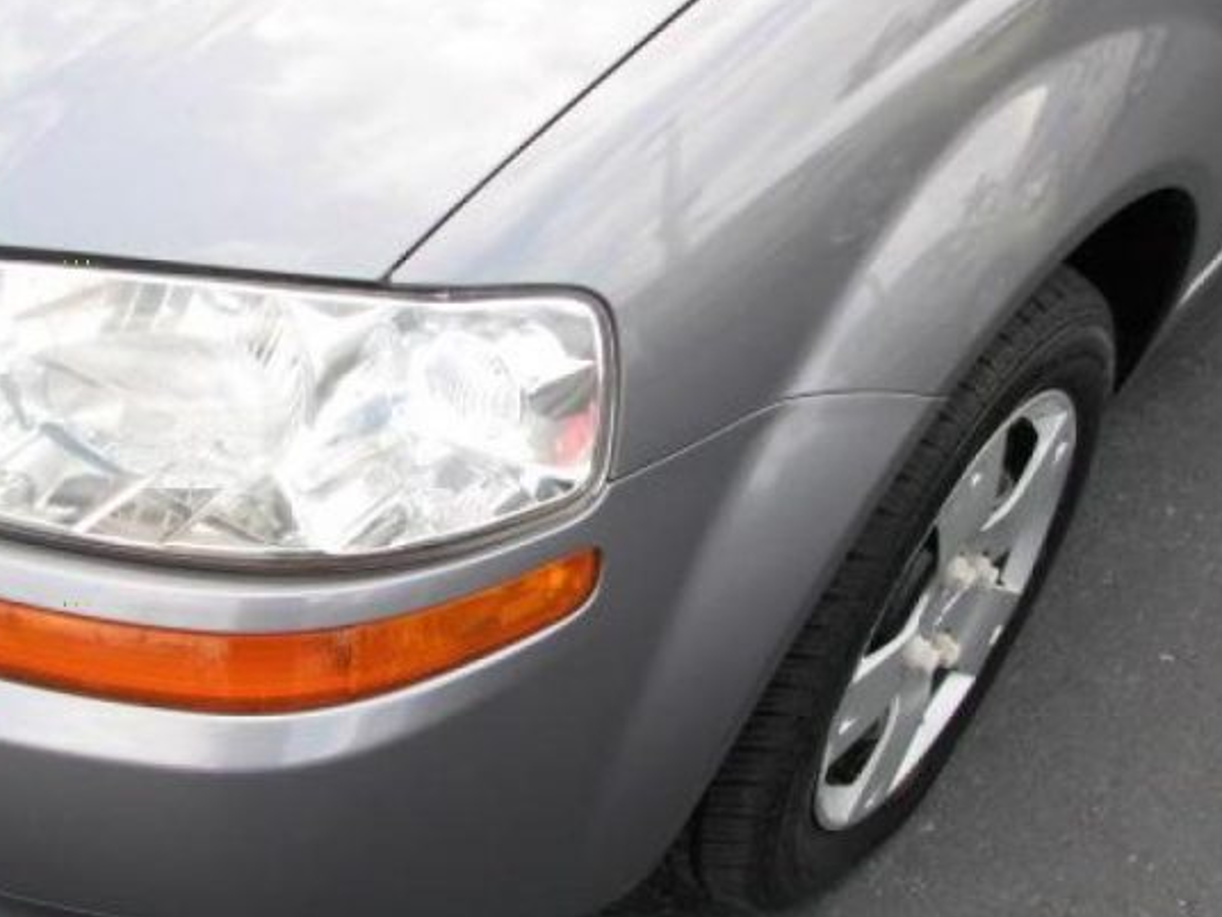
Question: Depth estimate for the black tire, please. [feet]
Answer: ~5.0 feet

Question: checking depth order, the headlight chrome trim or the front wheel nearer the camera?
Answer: the headlight chrome trim

